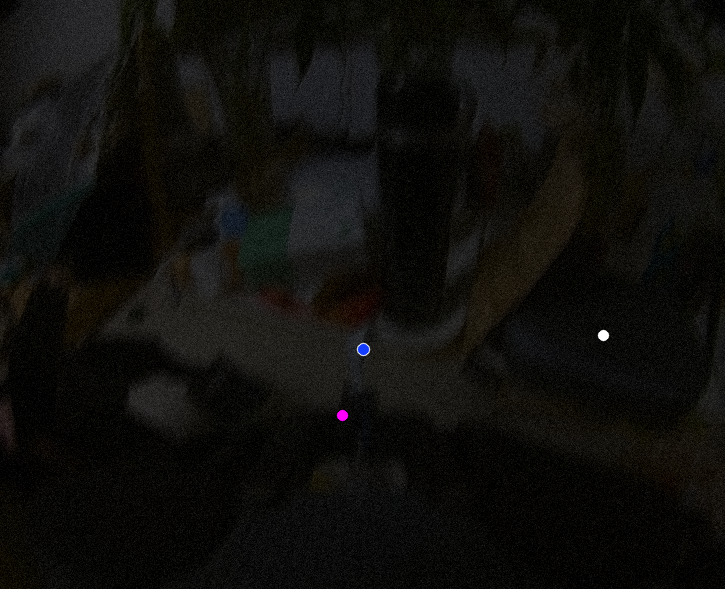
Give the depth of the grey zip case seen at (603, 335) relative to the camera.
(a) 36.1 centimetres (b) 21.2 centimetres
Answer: b
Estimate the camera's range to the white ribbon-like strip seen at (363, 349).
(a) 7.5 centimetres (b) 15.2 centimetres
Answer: b
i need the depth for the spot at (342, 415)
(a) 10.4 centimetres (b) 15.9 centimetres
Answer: a
